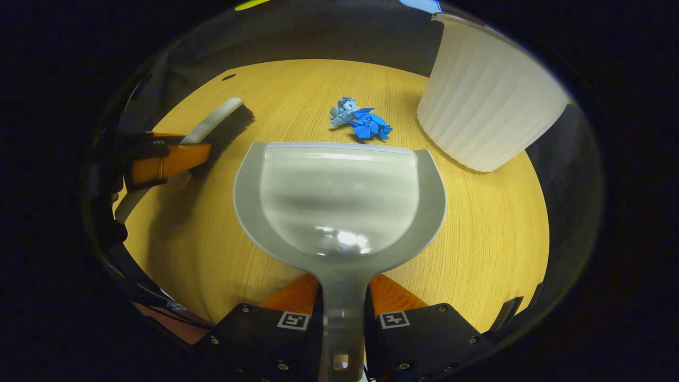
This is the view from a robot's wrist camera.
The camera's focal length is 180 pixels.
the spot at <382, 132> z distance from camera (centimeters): 20.8
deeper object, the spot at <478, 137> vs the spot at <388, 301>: spot at <478, 137>
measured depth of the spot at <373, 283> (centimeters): 10.8
